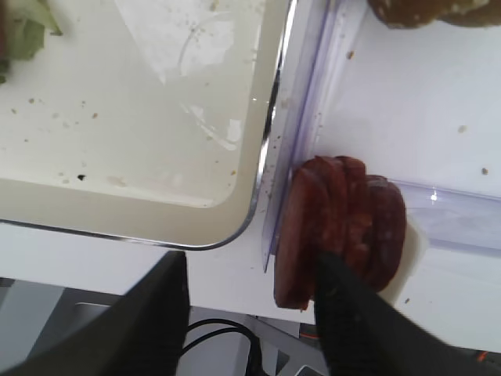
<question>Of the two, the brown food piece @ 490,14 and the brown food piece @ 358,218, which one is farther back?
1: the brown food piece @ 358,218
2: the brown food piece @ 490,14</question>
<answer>1</answer>
